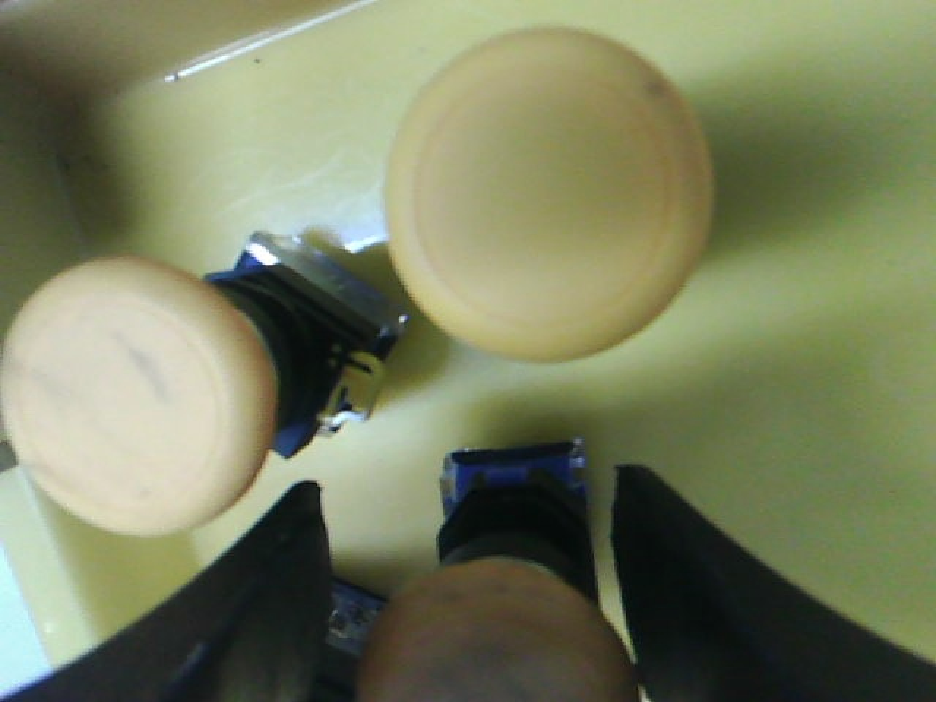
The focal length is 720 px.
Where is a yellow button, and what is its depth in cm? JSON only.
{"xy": [547, 193], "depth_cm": 8.3}
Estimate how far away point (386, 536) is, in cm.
17.4
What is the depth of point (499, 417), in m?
0.17
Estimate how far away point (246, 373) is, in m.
0.09
